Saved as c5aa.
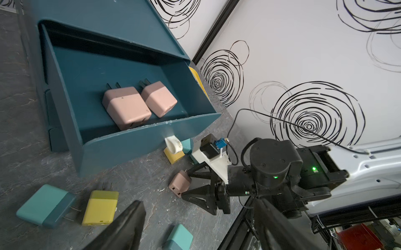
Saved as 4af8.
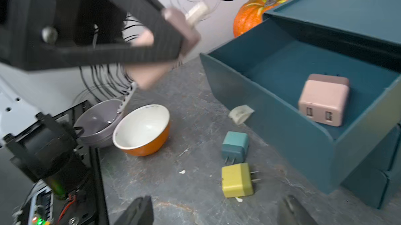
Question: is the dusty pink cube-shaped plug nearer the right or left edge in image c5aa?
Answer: left

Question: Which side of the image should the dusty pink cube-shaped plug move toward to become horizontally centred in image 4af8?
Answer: left

